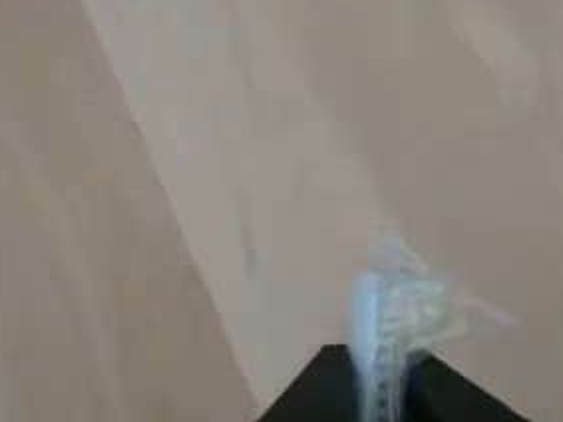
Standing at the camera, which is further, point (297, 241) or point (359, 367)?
point (297, 241)

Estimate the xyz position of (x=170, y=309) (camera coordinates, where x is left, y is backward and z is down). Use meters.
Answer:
(0.024, -0.140, 0.022)

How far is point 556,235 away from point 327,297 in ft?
0.193

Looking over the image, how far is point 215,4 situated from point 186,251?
74 millimetres

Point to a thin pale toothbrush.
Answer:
[386, 329]

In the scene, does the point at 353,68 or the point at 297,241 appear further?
the point at 353,68

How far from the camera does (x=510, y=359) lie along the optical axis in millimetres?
139

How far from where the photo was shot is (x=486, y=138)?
166 millimetres

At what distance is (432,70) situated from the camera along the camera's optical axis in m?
0.175

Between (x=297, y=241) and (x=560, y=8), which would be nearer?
(x=297, y=241)

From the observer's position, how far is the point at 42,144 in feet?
0.516

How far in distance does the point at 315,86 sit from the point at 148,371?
8.3cm

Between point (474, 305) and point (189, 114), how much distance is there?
0.272 feet

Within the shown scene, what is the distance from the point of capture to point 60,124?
0.525 feet

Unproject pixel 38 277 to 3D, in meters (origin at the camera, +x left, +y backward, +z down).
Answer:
(0.053, -0.142, 0.015)

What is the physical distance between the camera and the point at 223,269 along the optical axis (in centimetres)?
14.5

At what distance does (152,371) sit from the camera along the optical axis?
5.26 inches

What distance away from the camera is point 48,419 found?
128 mm
